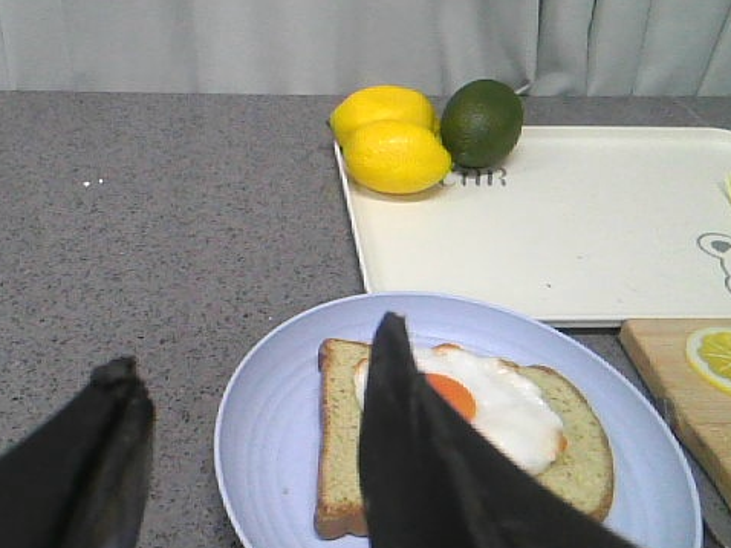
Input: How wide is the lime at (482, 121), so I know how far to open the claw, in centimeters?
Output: Roughly 6.5 centimeters.
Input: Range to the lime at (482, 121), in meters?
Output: The lime at (482, 121) sits about 0.606 meters away.
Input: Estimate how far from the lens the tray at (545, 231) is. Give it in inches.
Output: The tray at (545, 231) sits about 22.3 inches away.
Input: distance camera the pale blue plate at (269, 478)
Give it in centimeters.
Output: Somewhere near 36.6 centimeters.
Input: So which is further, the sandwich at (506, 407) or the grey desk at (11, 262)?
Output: I'd go with the grey desk.
